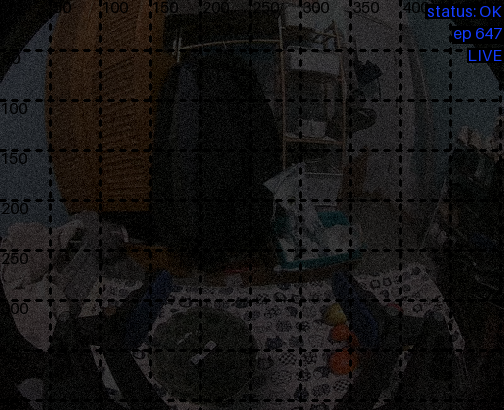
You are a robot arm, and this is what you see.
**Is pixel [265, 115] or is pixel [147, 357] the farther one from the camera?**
Pixel [265, 115]

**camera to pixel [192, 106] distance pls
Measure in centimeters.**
54.8 cm

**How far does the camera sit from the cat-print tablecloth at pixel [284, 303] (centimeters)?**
45.3 cm

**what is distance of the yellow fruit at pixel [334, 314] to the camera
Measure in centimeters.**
37.5 cm

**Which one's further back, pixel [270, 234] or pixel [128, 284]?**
Pixel [270, 234]

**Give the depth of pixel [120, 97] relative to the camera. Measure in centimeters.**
51.9 cm

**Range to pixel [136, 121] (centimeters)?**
57.2 cm

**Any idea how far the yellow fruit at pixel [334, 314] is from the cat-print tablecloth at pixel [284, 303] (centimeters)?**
13.6 cm

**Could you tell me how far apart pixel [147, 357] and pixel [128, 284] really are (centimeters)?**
24.5 cm

